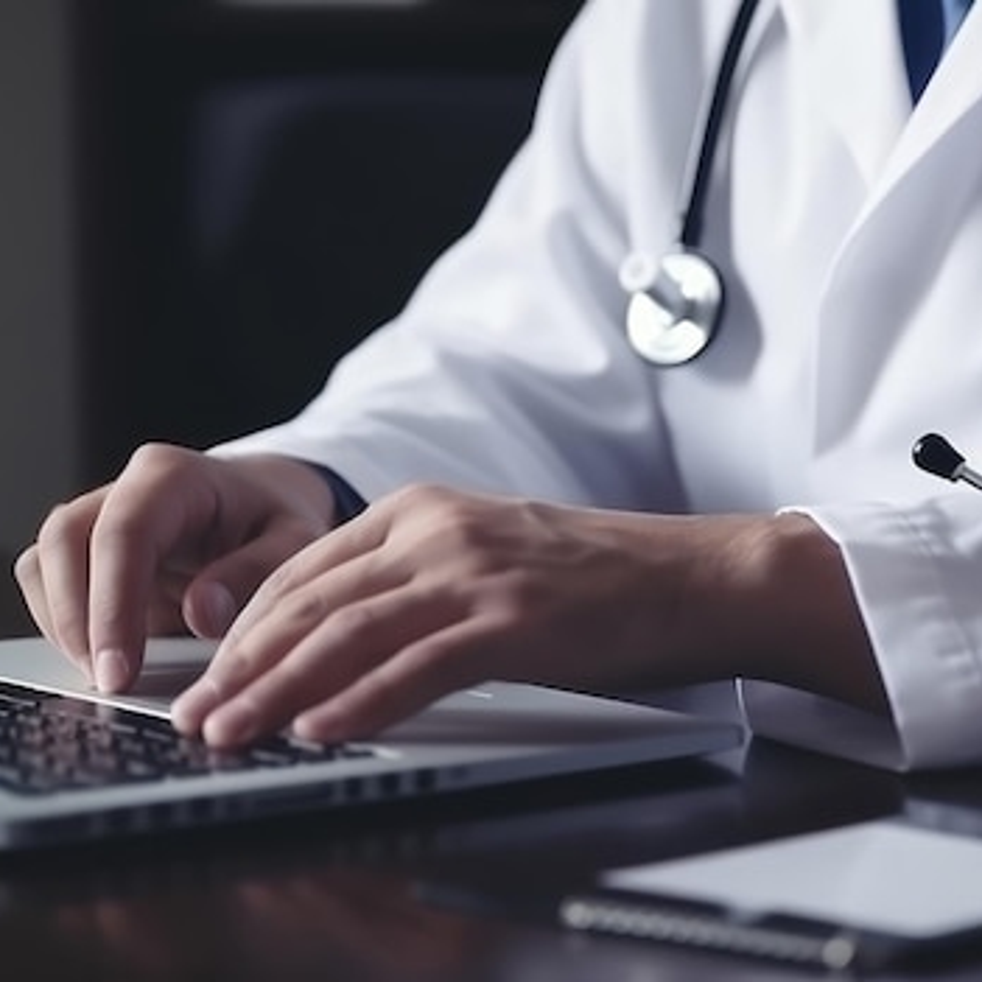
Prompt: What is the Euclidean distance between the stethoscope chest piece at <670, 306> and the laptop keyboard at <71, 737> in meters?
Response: 0.58m.

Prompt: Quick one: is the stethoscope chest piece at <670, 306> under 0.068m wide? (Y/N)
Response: Y.

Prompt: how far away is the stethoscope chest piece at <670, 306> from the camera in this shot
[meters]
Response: 1.66m.

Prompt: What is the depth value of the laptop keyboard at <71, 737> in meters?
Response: 1.13m.

